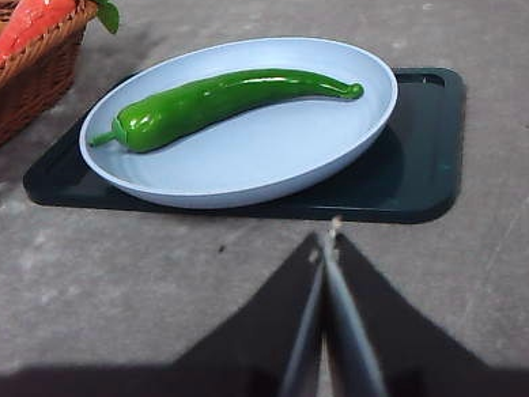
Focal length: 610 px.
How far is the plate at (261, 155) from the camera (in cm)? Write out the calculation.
True size ≈ 18.9 cm
Opposite edges: (83, 158), (396, 89)
Size in the image = √((396 - 83)² + (158 - 89)²) = 321 px
Distance = focal length × true size / size in the image = 610 × 18.9 / 321 = 35.9 cm
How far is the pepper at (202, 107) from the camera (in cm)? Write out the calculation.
True size ≈ 15.3 cm
Opposite edges: (100, 133), (328, 76)
Size in the image = √((328 - 100)² + (133 - 76)²) = 235 px
Distance = focal length × true size / size in the image = 610 × 15.3 / 235 = 39.7 cm
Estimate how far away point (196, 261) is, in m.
0.315
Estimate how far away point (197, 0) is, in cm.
64.7
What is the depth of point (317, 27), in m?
0.548
